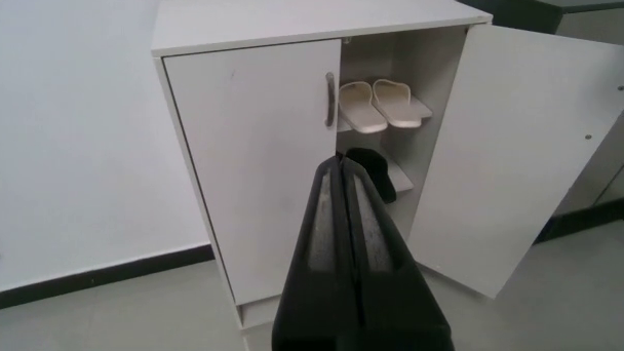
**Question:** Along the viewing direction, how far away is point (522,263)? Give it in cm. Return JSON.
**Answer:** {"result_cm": 101.5}

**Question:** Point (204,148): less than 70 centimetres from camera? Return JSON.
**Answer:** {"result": true}

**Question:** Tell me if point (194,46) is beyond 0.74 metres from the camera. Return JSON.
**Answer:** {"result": false}

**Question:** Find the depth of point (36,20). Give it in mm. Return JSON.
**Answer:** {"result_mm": 550}

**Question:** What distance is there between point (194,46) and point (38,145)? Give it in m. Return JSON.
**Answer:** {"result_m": 0.506}

